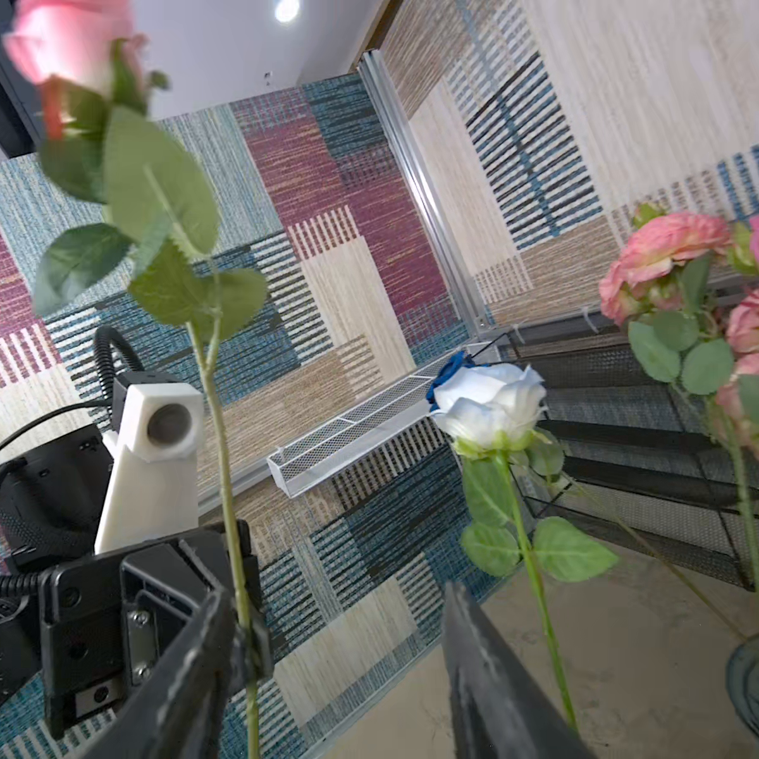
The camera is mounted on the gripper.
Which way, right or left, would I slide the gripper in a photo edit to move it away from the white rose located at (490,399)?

Left.

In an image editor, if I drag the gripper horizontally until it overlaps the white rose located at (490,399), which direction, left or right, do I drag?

Right.

